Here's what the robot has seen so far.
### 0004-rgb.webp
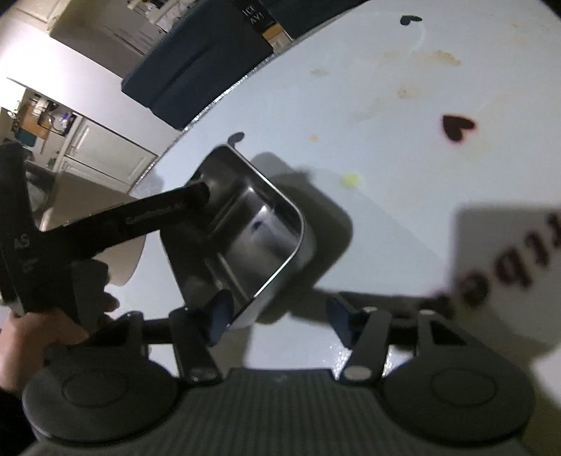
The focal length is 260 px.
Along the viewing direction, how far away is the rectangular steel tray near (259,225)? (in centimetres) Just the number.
20.1

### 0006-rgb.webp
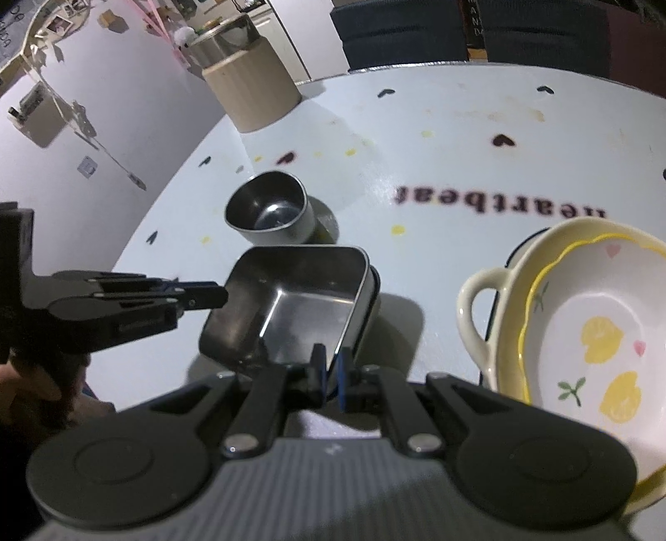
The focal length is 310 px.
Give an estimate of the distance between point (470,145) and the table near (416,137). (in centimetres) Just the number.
6.5

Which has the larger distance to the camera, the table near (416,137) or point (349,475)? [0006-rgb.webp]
table near (416,137)

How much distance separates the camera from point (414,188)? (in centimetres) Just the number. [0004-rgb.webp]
14.7

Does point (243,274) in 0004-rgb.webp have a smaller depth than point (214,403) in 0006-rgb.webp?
no

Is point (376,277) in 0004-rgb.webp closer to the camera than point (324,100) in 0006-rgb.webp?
yes

